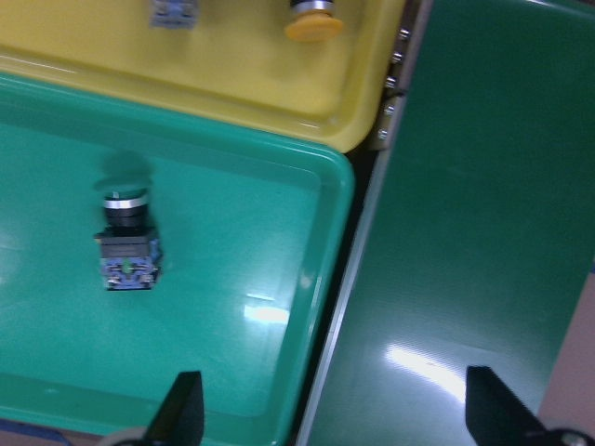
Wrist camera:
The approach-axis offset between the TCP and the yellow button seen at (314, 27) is 13.8 cm.
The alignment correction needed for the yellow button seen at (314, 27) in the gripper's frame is 0.2 cm left and 17.5 cm up.
